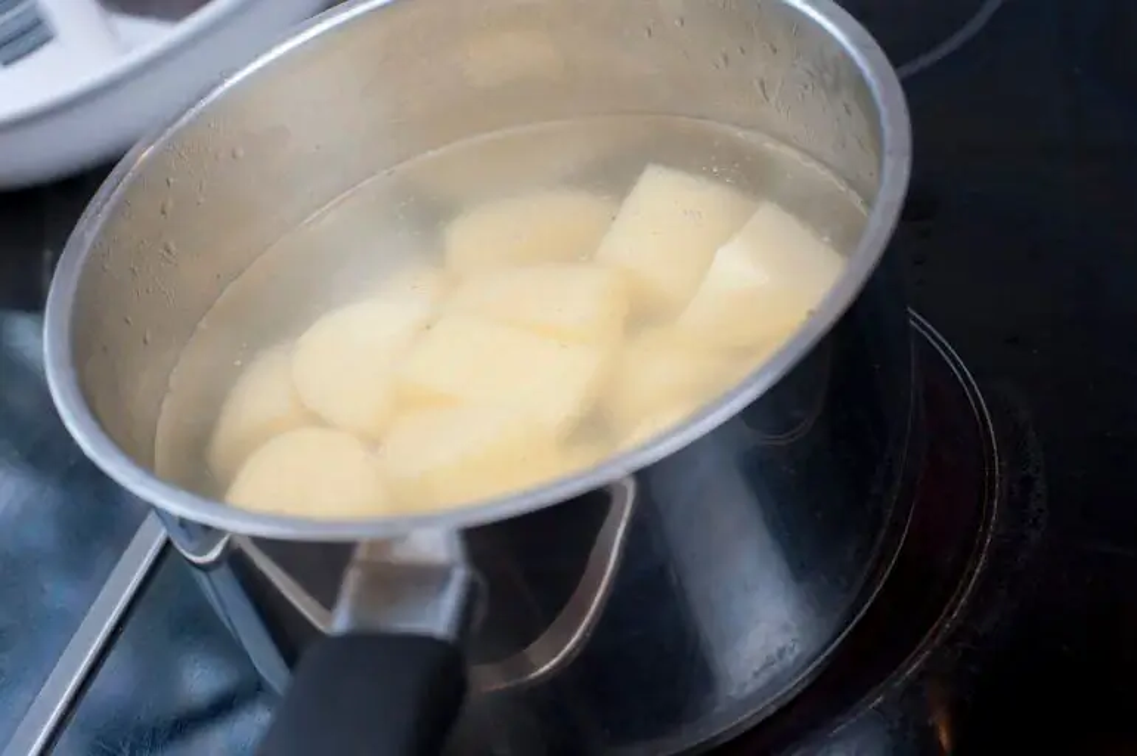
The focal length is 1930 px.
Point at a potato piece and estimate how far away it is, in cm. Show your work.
Position in the image: (504, 371)
Edge pixels: (406, 356), (600, 384)
Size in pixels = sqrt((600 - 406)^2 + (384 - 356)^2) = 196 px
Physical size: about 4.2 cm
Depth = focal length * physical size / size in pixels = 1930 * 4.2 / 196 = 41.4 cm
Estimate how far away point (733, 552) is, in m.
0.35
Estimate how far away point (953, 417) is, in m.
0.43
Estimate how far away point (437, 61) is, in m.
0.48
